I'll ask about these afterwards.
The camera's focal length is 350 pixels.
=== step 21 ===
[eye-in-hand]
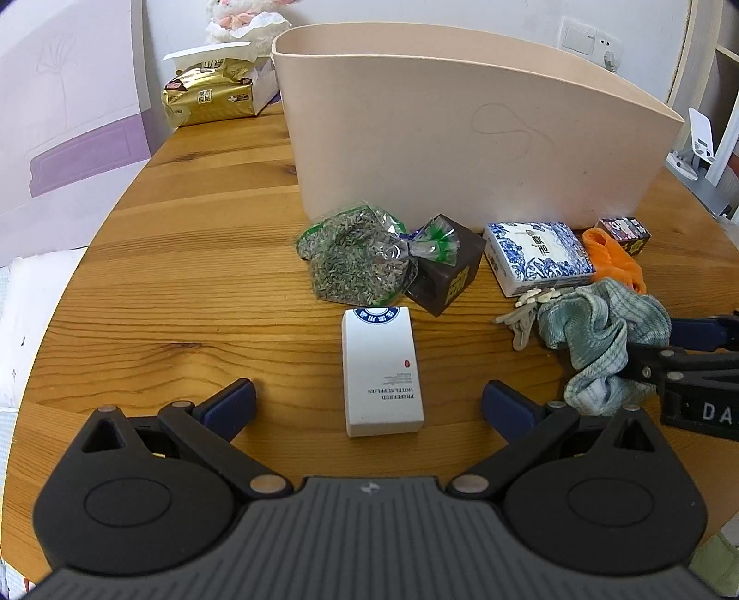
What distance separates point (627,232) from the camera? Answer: 0.199 meters.
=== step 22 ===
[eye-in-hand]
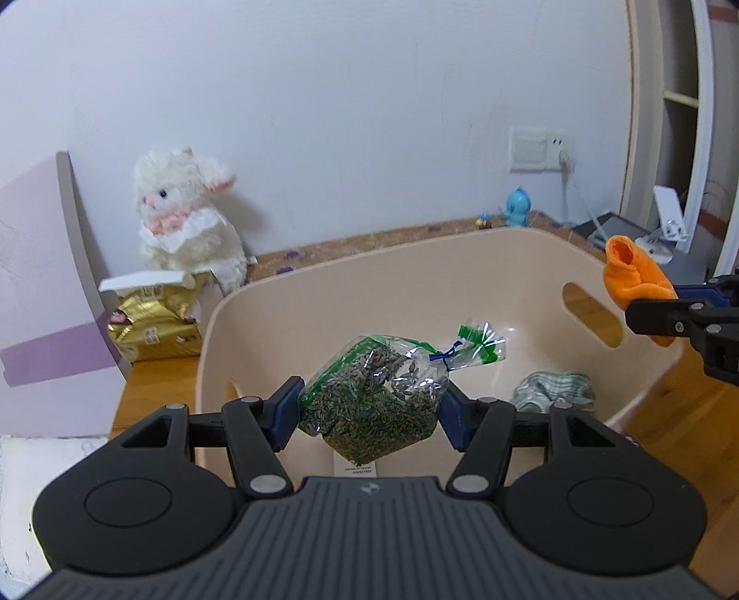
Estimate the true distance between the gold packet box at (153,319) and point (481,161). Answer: 0.574 meters.
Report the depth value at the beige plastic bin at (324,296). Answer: 0.273 meters.
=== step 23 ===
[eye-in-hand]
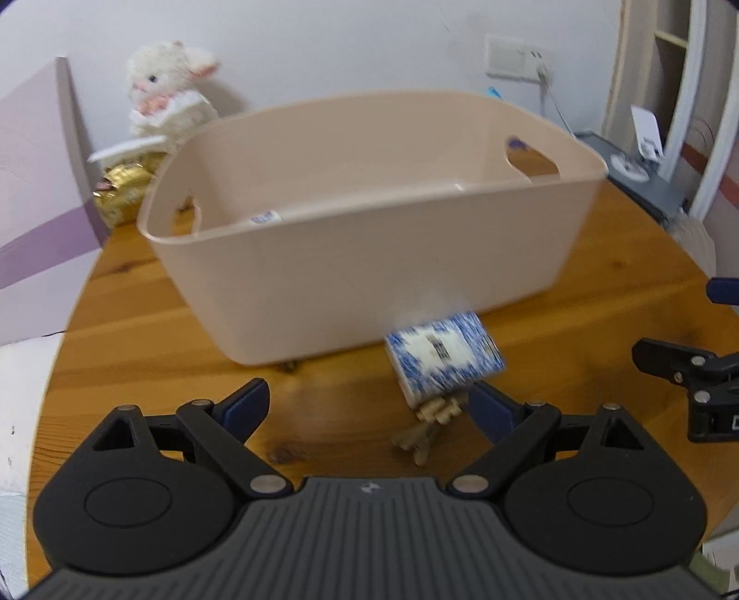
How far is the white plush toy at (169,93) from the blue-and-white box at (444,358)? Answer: 0.491 meters.
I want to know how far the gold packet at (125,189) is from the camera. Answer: 0.341 meters.
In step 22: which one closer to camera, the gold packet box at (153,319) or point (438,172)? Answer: The gold packet box at (153,319).
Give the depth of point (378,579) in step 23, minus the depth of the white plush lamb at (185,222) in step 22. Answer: -0.347 meters.
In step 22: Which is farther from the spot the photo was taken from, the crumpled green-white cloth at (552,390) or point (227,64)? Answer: Point (227,64).
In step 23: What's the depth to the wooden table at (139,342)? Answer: 0.237 meters.
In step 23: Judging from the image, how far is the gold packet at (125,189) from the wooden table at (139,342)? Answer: 0.238 meters.
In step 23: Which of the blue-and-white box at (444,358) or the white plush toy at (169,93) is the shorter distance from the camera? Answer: The blue-and-white box.
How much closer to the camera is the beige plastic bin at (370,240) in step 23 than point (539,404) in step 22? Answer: 0.083 meters.
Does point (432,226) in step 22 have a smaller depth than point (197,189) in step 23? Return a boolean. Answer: False
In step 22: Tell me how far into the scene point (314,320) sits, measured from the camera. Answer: 0.281 meters.
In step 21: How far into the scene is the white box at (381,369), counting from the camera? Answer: 0.143 meters.
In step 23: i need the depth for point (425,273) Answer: 0.177 meters.
